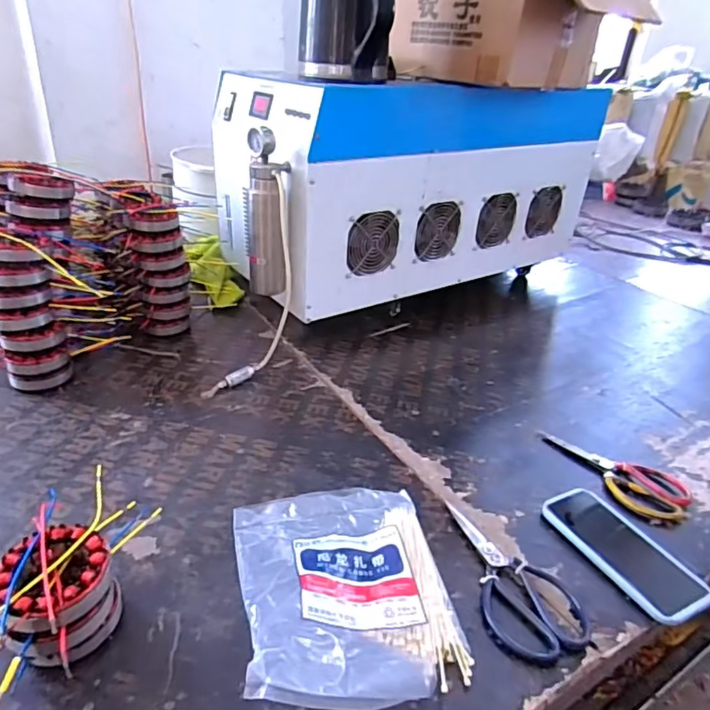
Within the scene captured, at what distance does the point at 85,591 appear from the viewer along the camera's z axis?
42.0 centimetres

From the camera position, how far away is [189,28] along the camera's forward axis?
141.5cm

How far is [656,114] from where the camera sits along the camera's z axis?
2322 mm

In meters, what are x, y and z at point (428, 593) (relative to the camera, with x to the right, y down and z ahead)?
(0.071, 0.230, 0.525)

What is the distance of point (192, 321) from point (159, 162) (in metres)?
0.70

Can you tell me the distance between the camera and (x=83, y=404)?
2.548 ft

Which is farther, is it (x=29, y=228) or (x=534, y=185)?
(x=534, y=185)

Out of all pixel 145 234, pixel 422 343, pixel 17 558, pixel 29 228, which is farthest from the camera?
pixel 422 343

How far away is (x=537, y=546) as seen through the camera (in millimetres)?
614

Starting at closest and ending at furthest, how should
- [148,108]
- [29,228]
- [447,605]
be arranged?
[447,605]
[29,228]
[148,108]

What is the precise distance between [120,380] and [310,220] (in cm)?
39.4

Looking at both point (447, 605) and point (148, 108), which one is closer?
point (447, 605)

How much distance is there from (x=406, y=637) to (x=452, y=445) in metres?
0.31

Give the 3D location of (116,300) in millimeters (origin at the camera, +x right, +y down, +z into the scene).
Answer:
(-415, -94, 916)

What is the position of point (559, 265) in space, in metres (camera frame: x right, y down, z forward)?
(0.526, -0.231, 1.399)

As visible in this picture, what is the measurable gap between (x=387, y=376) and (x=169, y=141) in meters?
1.05

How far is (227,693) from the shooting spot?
1.472 feet

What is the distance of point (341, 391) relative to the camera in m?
0.84

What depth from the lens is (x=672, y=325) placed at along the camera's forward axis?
3.924 ft

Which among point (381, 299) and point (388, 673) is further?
point (381, 299)

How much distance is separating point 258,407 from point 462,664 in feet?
1.45

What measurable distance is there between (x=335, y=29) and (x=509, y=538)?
0.76 meters

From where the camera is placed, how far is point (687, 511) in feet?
2.22
